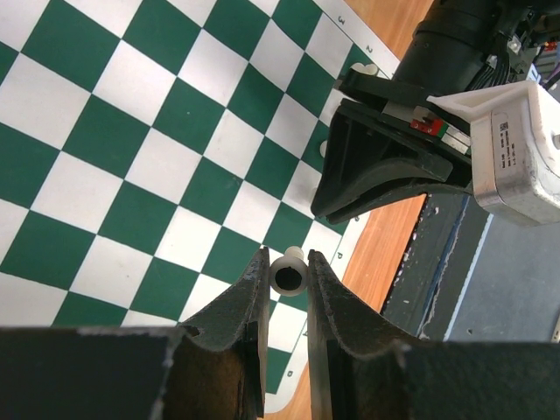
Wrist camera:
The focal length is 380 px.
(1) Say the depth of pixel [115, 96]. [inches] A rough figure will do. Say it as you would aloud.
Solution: Nine inches
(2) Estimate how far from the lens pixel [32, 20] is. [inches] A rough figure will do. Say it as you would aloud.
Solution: Eight inches
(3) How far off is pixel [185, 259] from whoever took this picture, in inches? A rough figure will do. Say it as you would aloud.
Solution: Ten inches
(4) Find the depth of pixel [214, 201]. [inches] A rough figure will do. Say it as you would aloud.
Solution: Eleven inches
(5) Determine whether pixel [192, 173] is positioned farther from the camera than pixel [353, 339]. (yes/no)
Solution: Yes
